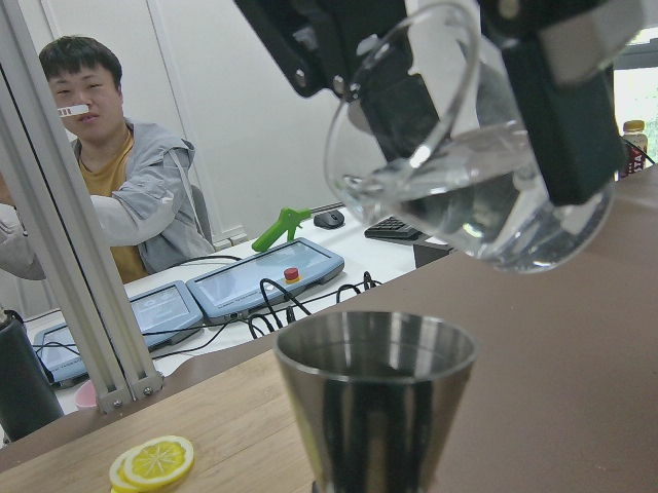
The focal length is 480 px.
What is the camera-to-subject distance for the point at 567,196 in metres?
0.122

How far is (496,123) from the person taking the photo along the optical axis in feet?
0.394

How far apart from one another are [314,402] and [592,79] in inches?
4.81

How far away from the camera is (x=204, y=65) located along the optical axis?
7.717 feet

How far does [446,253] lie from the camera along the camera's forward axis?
855 millimetres

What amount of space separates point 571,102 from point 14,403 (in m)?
0.715

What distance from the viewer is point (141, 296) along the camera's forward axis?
3.308 ft

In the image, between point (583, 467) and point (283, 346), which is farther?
point (583, 467)

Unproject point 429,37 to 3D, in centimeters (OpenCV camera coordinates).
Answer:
(2.6, -5.6, 12.5)

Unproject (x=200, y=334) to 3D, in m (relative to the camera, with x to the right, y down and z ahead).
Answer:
(-0.233, 0.154, 0.866)

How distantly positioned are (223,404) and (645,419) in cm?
37.3

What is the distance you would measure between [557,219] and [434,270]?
1.910 ft

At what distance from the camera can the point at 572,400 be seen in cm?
41.9

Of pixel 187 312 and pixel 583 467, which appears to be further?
pixel 187 312

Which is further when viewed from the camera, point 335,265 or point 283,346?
point 335,265

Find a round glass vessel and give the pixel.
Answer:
(483, 195)

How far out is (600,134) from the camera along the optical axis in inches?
4.55

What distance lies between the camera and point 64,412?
2.370ft
